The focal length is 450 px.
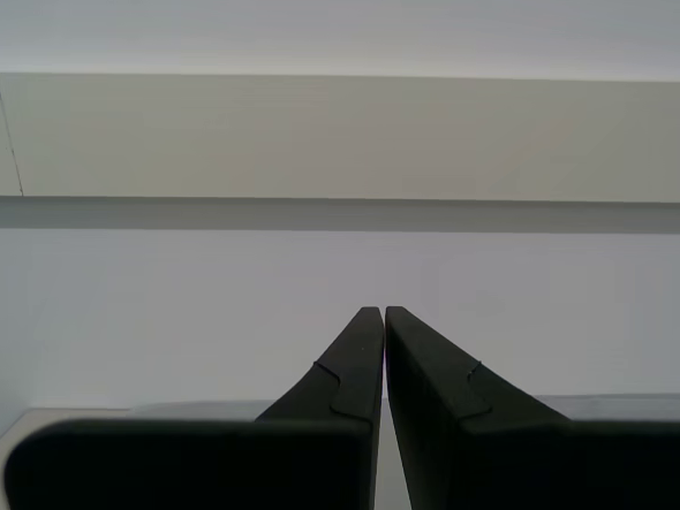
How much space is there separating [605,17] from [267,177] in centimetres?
35.9

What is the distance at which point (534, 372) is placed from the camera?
590 mm

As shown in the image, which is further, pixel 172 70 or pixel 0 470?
pixel 0 470

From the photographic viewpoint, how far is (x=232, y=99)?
42.2 centimetres

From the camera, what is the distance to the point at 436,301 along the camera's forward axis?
55.3 centimetres

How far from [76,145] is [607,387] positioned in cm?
69.4

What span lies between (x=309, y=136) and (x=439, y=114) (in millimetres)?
126

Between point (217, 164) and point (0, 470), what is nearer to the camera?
point (217, 164)

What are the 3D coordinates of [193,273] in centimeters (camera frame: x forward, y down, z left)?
(53.3, 2.2, 17.3)

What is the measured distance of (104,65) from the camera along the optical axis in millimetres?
430

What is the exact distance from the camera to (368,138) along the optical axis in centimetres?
43.6

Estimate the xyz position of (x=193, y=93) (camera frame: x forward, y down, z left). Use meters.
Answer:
(0.419, -0.151, 0.137)

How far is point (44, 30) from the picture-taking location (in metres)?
0.419

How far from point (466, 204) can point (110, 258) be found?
1.363ft

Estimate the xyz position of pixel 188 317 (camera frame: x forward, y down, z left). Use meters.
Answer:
(0.552, 0.076, 0.185)

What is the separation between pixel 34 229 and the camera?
0.511m

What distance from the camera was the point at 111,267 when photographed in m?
0.529

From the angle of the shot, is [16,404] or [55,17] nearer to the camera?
[55,17]

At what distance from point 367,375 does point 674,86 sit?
0.507 meters

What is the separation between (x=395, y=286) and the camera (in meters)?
0.545

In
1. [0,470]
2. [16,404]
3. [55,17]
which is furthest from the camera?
[16,404]

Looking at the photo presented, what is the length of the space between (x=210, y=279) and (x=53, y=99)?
0.240 meters

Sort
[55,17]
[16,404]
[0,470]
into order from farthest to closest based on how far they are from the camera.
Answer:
[16,404] → [0,470] → [55,17]
